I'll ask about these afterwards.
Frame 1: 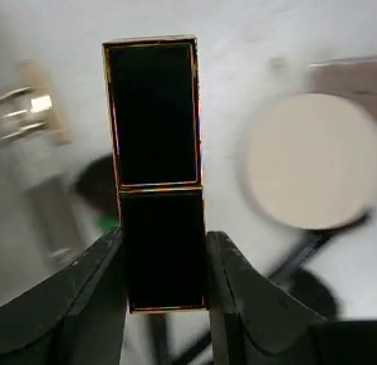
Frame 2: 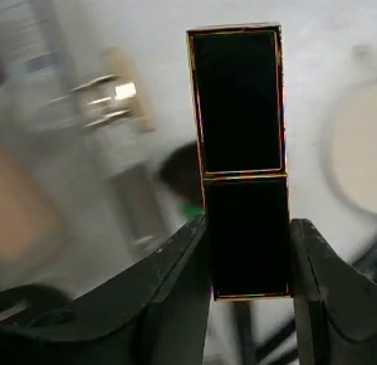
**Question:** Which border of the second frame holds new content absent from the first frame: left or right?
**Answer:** left

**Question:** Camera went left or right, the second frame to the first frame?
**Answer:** right

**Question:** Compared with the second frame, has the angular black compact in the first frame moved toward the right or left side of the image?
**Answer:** left

